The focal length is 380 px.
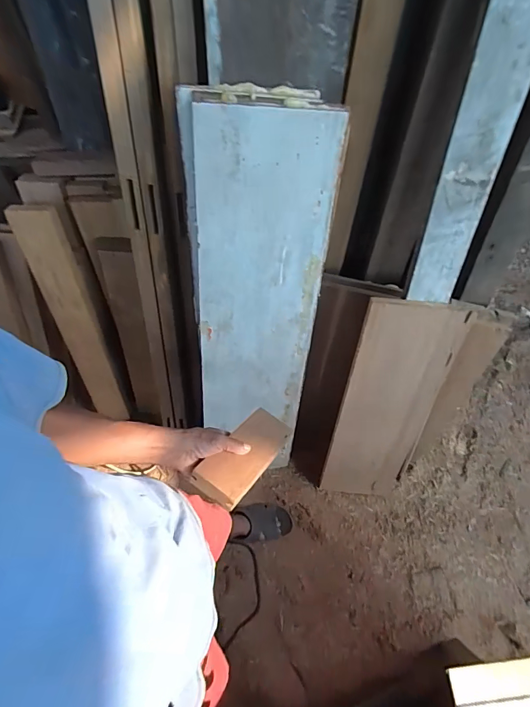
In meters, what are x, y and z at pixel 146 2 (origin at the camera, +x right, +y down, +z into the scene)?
(-0.180, -0.536, 0.589)

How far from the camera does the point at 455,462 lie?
1436 millimetres

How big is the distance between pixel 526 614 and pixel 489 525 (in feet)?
0.894

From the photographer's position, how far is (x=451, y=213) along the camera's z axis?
72.1 centimetres

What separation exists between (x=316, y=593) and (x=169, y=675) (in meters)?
0.991

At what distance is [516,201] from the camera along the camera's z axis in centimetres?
75.6

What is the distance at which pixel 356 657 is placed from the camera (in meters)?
1.114

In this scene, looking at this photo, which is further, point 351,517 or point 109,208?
point 351,517

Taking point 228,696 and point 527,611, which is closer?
point 228,696

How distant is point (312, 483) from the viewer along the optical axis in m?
1.372

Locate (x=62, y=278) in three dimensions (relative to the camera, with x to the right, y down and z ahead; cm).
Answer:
(-53.5, -19.9, 104.3)

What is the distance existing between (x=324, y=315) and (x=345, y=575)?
2.840ft

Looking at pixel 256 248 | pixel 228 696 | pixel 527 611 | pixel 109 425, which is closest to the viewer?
pixel 109 425

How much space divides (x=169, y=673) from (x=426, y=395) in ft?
2.855

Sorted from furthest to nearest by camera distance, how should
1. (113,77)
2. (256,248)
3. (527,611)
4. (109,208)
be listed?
(527,611)
(109,208)
(256,248)
(113,77)

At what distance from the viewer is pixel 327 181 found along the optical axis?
0.736 metres

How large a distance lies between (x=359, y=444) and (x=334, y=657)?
625mm

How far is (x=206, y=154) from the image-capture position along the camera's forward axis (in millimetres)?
674

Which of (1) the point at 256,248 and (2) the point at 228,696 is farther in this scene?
(2) the point at 228,696

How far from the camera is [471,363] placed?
3.418 feet

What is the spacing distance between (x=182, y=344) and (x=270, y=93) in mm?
662

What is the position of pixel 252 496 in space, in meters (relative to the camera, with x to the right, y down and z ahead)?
(-0.041, 0.509, 1.358)

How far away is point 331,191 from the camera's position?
75.1 cm
